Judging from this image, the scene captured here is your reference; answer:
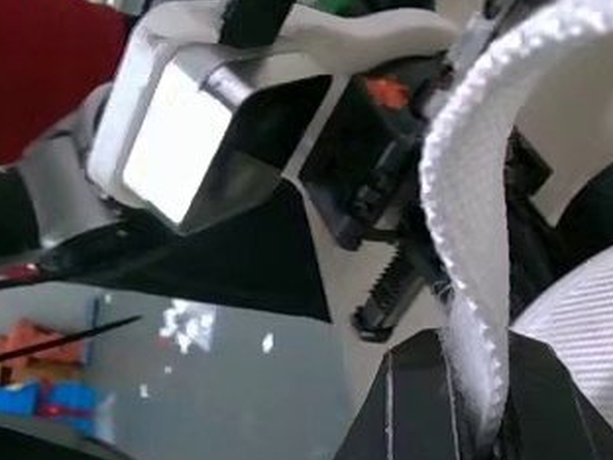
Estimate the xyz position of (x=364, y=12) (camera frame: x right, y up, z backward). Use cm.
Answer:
(1.9, 6.9, -25.1)

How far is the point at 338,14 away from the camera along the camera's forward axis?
0.25m

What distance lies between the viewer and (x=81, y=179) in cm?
37.0

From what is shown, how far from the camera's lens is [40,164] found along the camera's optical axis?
0.38m

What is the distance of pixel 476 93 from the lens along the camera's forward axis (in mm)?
66

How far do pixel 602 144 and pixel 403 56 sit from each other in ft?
0.21

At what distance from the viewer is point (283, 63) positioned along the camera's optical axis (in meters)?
0.20

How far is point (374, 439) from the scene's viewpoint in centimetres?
6.8

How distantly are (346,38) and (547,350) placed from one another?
153mm

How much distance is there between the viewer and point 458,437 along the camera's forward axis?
2.63 inches

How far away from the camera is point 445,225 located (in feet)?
0.23

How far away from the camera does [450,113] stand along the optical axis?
67mm

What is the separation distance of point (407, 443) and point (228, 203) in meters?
0.15

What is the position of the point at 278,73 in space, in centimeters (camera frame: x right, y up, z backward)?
(-0.6, 3.7, -19.1)

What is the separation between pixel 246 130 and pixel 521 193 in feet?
0.26

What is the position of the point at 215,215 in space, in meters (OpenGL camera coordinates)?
(-0.024, 0.003, -0.209)
